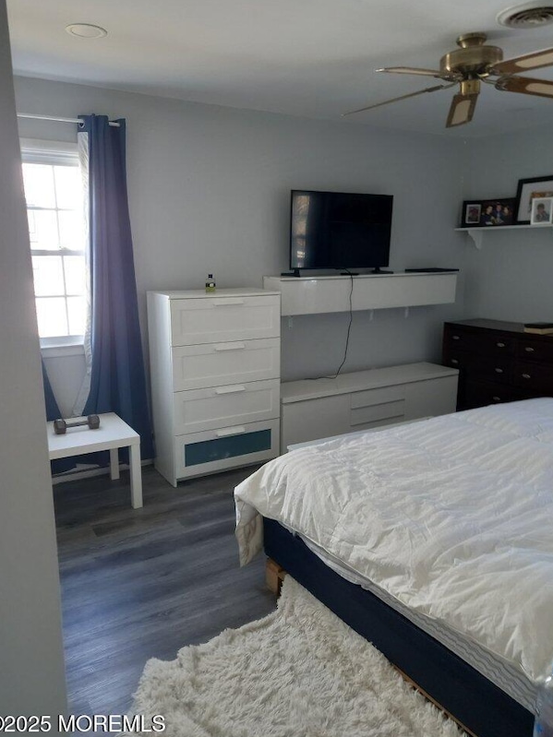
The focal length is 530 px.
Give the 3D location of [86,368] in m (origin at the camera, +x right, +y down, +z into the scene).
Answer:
(-1.21, 0.00, 3.37)

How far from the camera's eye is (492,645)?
1308 millimetres

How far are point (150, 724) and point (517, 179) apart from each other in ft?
14.9

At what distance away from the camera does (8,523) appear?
37.1 inches

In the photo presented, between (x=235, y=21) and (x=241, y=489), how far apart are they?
1977 mm

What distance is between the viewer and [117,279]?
3275 millimetres

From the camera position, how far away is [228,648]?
191 cm

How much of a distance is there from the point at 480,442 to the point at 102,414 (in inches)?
89.1

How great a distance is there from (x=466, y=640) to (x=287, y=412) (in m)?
2.29

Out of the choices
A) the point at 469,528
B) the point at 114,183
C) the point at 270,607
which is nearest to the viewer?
the point at 469,528

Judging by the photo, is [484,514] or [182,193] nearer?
[484,514]

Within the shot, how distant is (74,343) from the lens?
3351 millimetres

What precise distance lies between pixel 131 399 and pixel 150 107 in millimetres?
1858

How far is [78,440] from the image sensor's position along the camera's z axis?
2.93m

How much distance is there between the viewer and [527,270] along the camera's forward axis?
4.45 m

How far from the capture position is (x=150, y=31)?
2.33 metres

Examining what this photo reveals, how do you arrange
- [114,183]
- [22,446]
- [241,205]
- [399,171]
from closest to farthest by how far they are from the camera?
1. [22,446]
2. [114,183]
3. [241,205]
4. [399,171]

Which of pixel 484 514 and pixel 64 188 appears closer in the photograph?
pixel 484 514

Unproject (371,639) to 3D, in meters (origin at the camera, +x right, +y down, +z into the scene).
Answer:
(0.33, 0.93, 1.80)

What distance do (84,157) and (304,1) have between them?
166cm

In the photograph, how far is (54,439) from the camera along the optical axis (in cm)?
295

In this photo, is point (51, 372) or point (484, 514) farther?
point (51, 372)

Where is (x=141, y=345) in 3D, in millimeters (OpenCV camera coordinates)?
(-880, -151, 3447)
